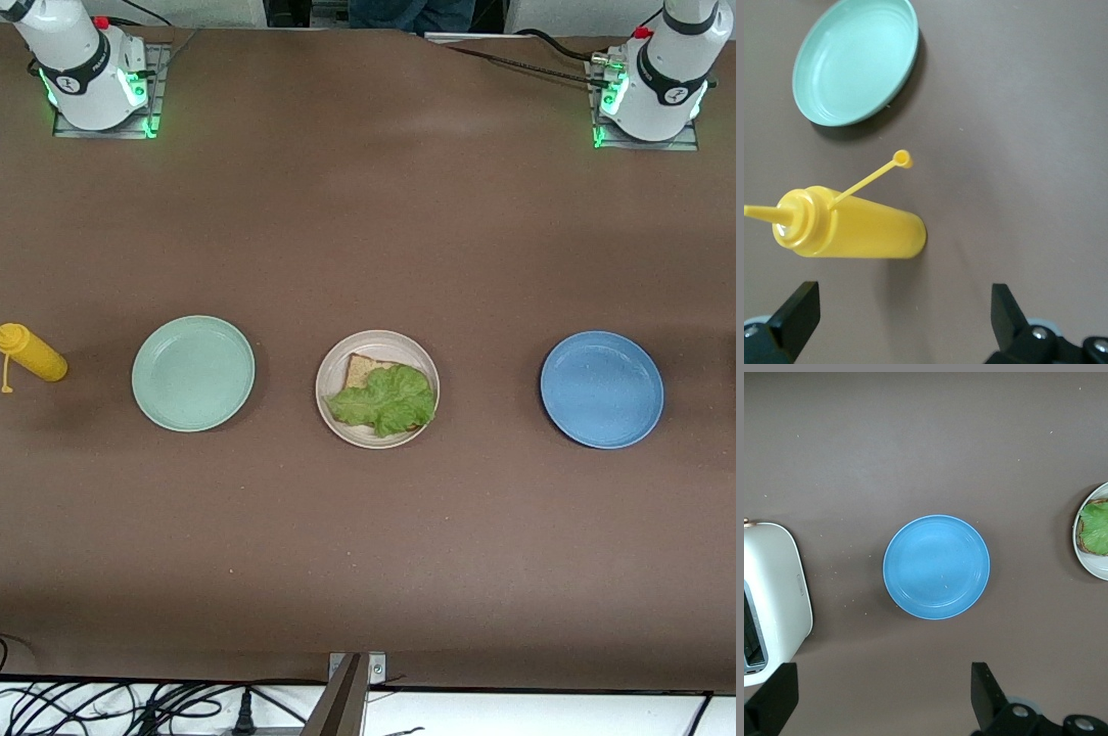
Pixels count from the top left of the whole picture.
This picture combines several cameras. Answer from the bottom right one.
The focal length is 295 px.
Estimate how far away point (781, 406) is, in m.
0.498
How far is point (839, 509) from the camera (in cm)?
53.6
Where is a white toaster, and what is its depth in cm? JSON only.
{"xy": [757, 577], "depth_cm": 39.2}
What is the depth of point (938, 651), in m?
0.597
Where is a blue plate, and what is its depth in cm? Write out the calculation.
Location: (936, 568)
Edge pixels: (883, 567), (989, 567)
Span in the image = 989 - 883 = 106 px
Real span ~ 20.0 cm
Distance from the camera = focal length * real span / span in the image = 295 * 20.0 / 106 = 55.7 cm
